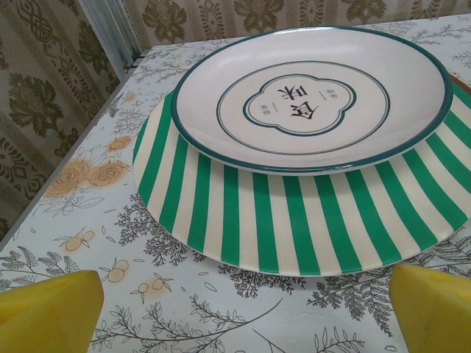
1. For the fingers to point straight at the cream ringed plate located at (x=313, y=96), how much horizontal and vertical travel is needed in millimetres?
58 right and 29 up
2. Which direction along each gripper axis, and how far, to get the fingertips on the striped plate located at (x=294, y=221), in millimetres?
30 right, 22 down and 66 forward
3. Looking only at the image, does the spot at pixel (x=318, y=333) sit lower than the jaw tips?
yes
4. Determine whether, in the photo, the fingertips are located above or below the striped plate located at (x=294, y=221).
below
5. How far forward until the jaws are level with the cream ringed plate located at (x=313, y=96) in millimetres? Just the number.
168
